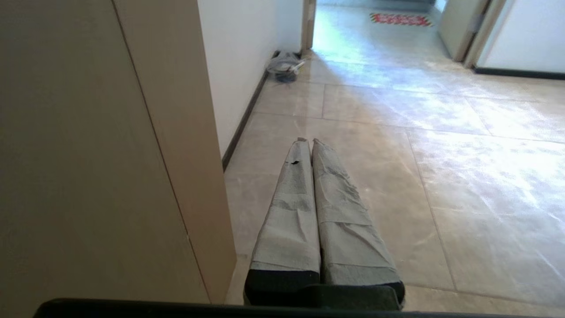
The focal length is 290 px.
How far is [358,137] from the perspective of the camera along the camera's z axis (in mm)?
1326

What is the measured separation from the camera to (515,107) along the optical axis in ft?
5.22

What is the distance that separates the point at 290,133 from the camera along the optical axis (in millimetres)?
1339

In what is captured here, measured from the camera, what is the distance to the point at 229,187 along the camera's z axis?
1067mm

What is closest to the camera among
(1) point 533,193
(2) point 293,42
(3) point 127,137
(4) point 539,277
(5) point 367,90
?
(3) point 127,137

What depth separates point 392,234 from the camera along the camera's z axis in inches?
36.16

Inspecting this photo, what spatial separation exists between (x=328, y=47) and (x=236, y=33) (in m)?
1.35

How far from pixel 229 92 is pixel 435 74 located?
1.50 meters

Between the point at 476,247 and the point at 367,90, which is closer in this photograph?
the point at 476,247

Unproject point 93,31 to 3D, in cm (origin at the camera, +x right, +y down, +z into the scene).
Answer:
(-11.3, -7.9, 17.0)

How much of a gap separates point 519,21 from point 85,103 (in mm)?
2348

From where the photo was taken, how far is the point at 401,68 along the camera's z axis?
197.5cm

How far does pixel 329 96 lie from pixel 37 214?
62.56 inches

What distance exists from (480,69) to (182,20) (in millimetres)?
2209

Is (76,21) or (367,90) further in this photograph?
(367,90)

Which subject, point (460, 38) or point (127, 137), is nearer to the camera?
point (127, 137)

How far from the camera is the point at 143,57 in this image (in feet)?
0.76

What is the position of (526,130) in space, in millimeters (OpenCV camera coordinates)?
(1215, -167, 1417)

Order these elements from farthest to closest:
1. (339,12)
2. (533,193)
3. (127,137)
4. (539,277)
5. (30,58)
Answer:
(339,12)
(533,193)
(539,277)
(127,137)
(30,58)

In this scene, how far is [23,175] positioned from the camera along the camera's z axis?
0.15 metres

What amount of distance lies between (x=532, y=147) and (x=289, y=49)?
1.51 m

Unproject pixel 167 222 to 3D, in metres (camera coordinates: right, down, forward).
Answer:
(-0.121, 0.062, 0.301)

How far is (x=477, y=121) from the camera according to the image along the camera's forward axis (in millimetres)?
1464
